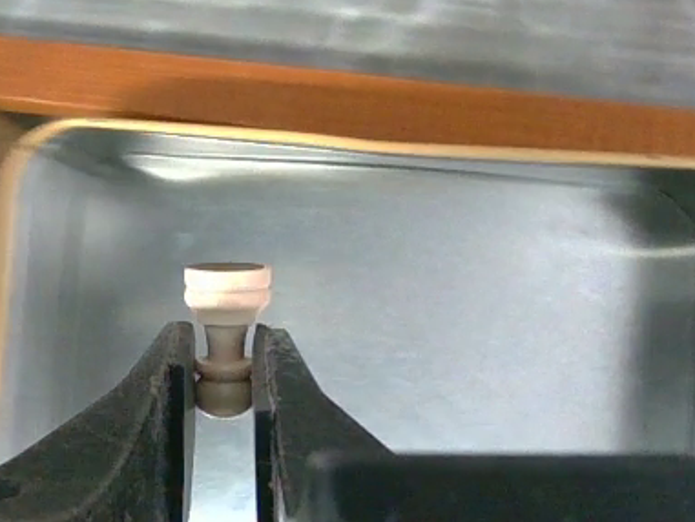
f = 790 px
**Question:** Between the spot at x=248, y=137 and the spot at x=216, y=515, which is at greater depth? Tell me briefly.
**Answer:** The spot at x=216, y=515.

**Question:** How far do you reckon the spot at x=216, y=515 is from the spot at x=435, y=396? Tell me briefly.
**Answer:** About 0.074m apart.

**Question:** Kindly provide the distance between the spot at x=358, y=22 and the spot at x=684, y=247. Tell me briefly.
**Answer:** Approximately 0.115m.

**Question:** Work out how far the spot at x=248, y=137 is from the spot at x=318, y=132. Answer in a sentence.
**Answer:** It comes to 0.033m.

**Question:** distance camera the spot at x=358, y=22
Tell me briefly.
**Answer:** About 0.241m.

**Question:** Range to the spot at x=318, y=132? Answer in a sentence.
**Answer:** Its depth is about 0.215m.

**Question:** is the camera less than 0.1m away from the spot at x=179, y=252
**Answer:** no

**Question:** Depth estimate for the spot at x=435, y=396, please. Answer in a sentence.
**Answer:** I'd say 0.236m.

